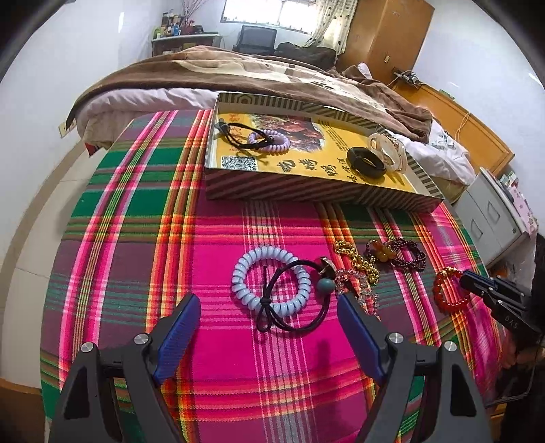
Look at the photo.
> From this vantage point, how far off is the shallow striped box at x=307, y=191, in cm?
Somewhere near 18.7 centimetres.
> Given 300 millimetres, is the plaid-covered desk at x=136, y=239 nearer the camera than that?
yes
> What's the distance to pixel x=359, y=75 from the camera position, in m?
I'd say 1.384 metres.
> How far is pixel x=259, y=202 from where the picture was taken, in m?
Close to 0.191 metres.
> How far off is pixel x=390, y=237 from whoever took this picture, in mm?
Around 202 millimetres.
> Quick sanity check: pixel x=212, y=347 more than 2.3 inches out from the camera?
yes
